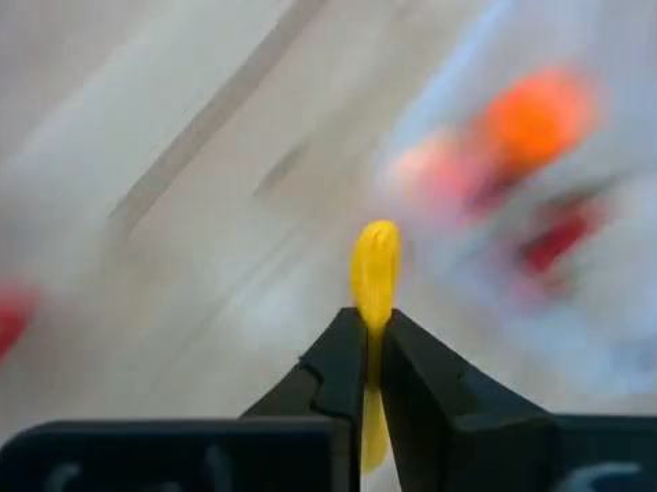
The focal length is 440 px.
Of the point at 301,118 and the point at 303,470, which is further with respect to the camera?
the point at 301,118

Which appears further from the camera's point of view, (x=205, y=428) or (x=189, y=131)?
(x=189, y=131)

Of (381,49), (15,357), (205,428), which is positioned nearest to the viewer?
(205,428)

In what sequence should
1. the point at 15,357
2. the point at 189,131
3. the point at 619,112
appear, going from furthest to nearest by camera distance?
the point at 619,112
the point at 189,131
the point at 15,357

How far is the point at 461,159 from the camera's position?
211 millimetres

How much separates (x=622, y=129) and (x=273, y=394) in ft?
1.185

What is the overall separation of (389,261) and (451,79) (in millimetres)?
212

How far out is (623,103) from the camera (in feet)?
1.083

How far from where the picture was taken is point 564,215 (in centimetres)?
29.0

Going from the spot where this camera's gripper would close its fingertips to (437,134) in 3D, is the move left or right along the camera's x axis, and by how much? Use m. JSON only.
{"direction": "right", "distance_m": 0.054}

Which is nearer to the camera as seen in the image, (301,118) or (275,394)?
(275,394)

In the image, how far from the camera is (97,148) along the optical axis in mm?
192

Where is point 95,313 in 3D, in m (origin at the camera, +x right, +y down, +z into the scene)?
(-0.097, 0.028, 0.183)

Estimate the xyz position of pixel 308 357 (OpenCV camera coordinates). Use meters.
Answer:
(-0.003, 0.019, 0.077)

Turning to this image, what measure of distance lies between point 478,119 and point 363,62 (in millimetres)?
81

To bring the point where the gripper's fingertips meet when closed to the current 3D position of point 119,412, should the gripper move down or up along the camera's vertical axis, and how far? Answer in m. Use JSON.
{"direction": "down", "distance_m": 0.049}

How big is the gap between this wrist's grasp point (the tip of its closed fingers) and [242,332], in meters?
0.109

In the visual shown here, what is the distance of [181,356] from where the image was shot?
0.193m

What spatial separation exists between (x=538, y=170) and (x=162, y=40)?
0.235 metres

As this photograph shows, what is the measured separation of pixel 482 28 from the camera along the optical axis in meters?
0.288

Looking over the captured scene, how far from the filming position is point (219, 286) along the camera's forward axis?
204mm

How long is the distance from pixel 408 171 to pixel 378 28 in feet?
0.350

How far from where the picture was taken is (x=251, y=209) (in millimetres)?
214

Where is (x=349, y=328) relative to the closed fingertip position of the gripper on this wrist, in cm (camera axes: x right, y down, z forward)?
(-0.6, -0.3, -1.8)

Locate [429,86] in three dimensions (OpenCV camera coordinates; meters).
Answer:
(0.060, -0.095, 0.265)

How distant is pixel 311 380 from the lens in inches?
2.67

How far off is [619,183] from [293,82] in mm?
245
